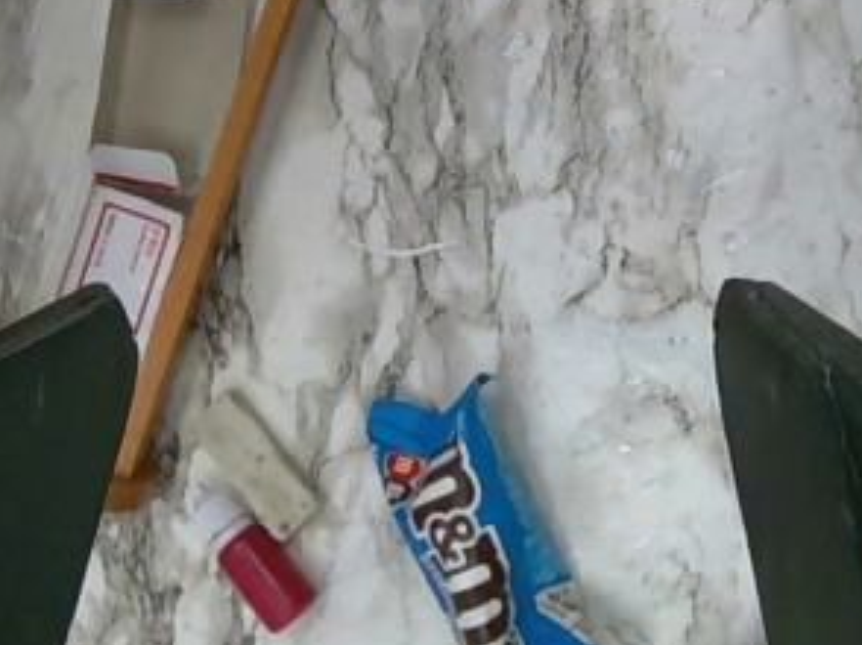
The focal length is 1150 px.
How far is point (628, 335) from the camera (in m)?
0.388
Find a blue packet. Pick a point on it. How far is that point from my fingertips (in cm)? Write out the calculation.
Where the fingertips would meet: pixel (420, 308), depth ≈ 14.9 cm
Blue packet: pixel (470, 523), depth ≈ 35.6 cm
Forward = object depth - fingertip depth = 35.6 - 14.9 = 20.7 cm
Right of the fingertips ≈ 0.5 cm
Down from the fingertips ≈ 9.3 cm
Distance = √(forward² + right² + down²) = √(20.7² + 0.5² + 9.3²) = 22.7 cm
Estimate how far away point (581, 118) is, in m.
0.398
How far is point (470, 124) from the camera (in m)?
0.408
